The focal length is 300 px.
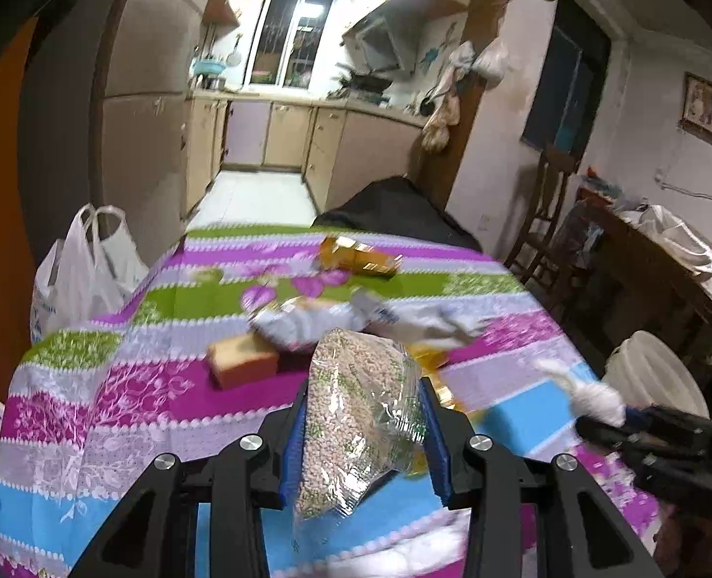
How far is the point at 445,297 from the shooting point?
40.2cm

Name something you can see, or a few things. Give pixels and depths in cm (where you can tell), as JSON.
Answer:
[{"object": "striped tablecloth", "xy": [123, 381], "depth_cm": 18.7}, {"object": "orange box", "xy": [359, 260], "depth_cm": 38.8}, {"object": "silver-white wrapper", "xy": [309, 318], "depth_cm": 22.6}, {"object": "tan sponge-like block", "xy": [243, 362], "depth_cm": 21.1}, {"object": "white plastic bag", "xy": [82, 274]}, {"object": "white bucket", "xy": [654, 381]}]

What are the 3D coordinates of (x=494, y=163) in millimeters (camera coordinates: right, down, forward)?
(762, -715, 1437)

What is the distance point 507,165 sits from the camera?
1468 mm

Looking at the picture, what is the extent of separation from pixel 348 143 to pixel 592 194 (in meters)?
1.682

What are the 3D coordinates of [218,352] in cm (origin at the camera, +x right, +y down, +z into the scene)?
(-10.7, 4.8, 21.1)

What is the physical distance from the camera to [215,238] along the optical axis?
405 mm

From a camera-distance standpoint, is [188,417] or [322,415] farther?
[188,417]

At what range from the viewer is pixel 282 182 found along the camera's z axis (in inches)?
100.39

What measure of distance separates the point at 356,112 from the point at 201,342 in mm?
1514

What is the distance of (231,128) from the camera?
2431mm

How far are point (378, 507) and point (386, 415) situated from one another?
4.45 inches

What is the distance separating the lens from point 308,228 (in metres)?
0.494

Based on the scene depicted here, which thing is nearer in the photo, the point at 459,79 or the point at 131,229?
the point at 131,229

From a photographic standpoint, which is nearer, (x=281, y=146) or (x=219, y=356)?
(x=219, y=356)

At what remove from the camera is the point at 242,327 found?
27.4 cm

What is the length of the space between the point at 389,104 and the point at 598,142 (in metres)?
1.664

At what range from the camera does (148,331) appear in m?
0.237
